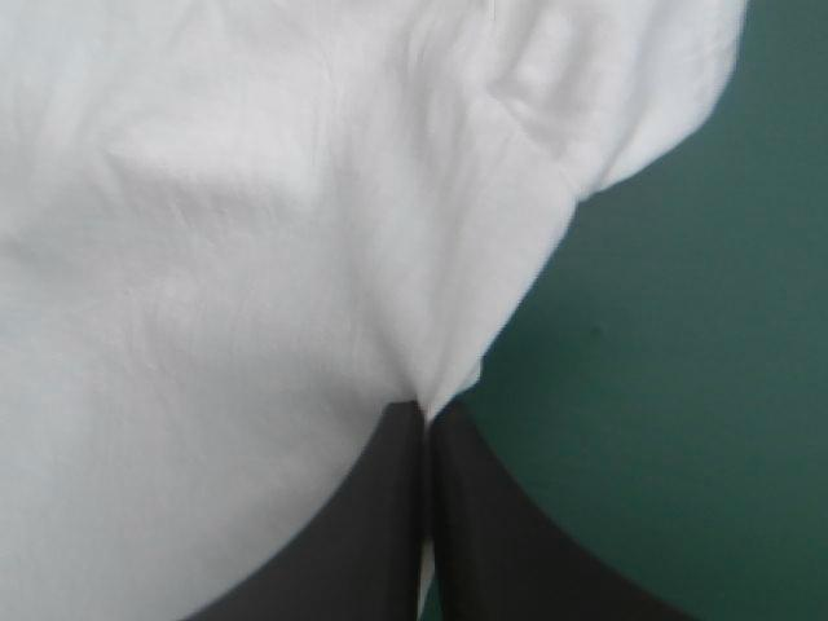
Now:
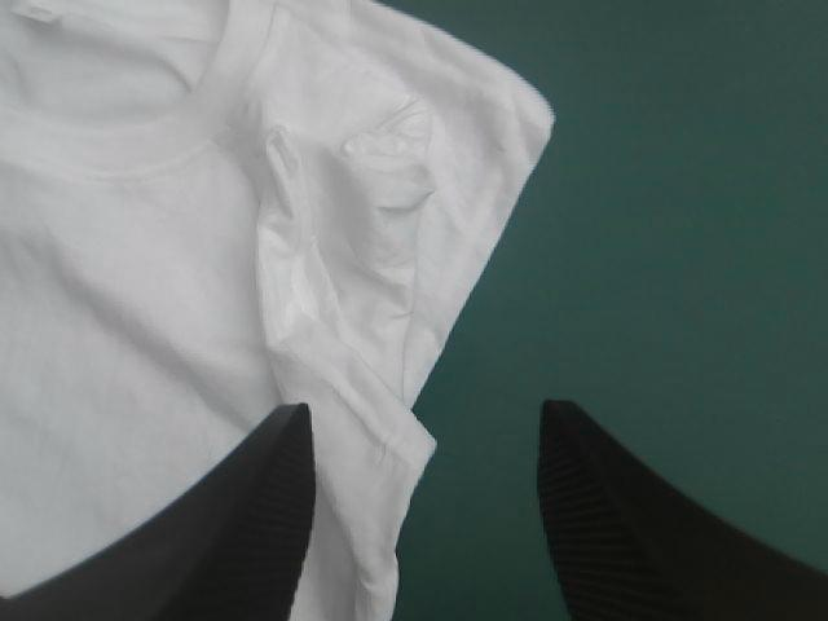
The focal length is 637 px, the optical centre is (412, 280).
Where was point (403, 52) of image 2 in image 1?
out of view
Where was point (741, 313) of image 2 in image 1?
out of view
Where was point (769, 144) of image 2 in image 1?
out of view
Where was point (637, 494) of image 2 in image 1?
on the gripper
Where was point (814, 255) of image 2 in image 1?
out of view
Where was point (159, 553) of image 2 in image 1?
on the gripper
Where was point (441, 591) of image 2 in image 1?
out of view
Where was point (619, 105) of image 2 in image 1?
out of view
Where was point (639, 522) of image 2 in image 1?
on the gripper
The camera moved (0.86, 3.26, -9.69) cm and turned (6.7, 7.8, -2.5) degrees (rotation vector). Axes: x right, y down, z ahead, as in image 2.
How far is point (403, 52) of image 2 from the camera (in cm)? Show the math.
Match in image 1: out of view, so can't triangulate
Depth by eye ≈ 30.7 cm
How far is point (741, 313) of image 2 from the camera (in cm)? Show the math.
Match in image 1: out of view, so can't triangulate
Depth by eye ≈ 31.6 cm
